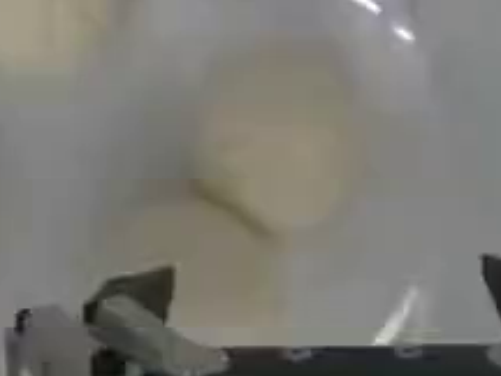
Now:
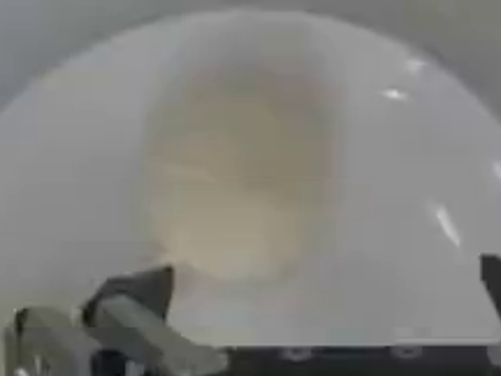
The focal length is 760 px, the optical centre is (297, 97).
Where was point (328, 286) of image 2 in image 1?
[159, 70]
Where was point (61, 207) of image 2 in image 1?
out of view
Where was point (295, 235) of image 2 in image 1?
[111, 22]
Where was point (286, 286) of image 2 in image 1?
[114, 76]
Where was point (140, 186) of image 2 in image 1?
out of view
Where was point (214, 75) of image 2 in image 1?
out of view
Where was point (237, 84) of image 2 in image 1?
out of view
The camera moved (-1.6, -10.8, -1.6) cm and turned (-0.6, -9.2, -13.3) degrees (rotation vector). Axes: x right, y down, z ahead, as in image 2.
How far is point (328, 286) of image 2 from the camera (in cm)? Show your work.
Same point in image 1: (159, 70)
Lens distortion: small
Corrected for the turn = (159, 70) rotated by (0.6, 9.2, 13.3) degrees = (292, 46)
Shift in y = 46 − 286 = -240 px
Pixels from centre = 46 − 97 = -51 px
Depth = (focal length × move down − pixels from centre × move ahead) / shift = (760 × (-10.8) − (-51) × (-1.6)) / (-240) = (-8208 − 81.6) / (-240) = -8289.6 / (-240) = 34.5 cm
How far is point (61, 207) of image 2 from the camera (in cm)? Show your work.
Same point in image 1: out of view, so can't triangulate
Estimated depth ≈ 30.9 cm
